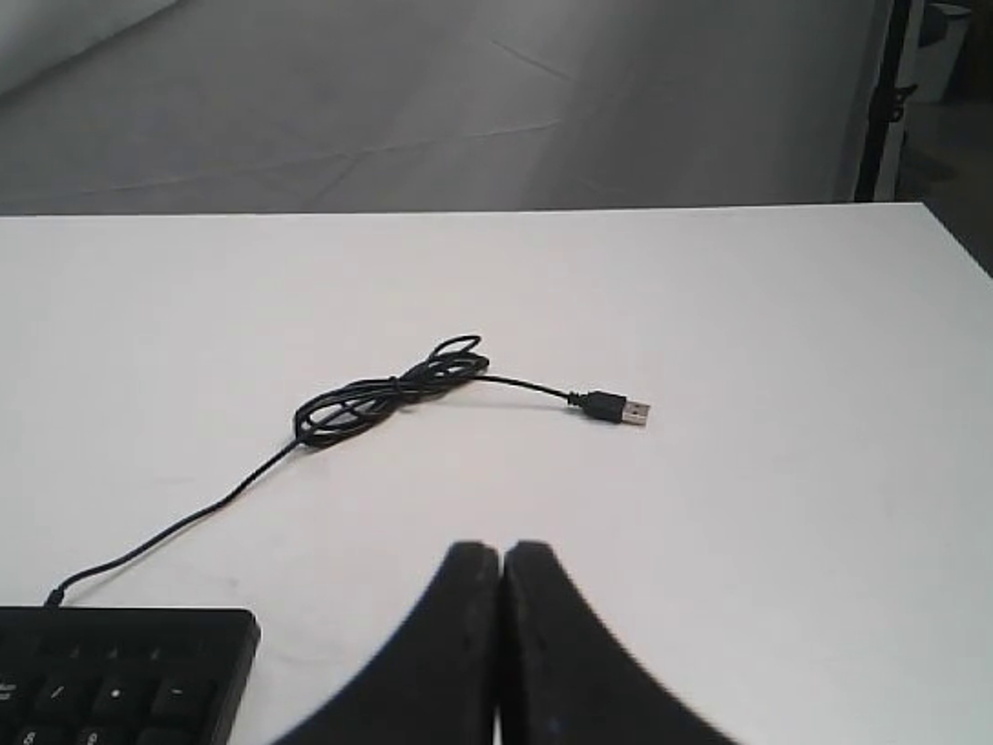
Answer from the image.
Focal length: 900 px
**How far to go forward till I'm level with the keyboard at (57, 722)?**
12.4 centimetres

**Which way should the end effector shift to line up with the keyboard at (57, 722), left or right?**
left

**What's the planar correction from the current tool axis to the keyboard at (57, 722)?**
left: 13.0 centimetres; down: 11.2 centimetres

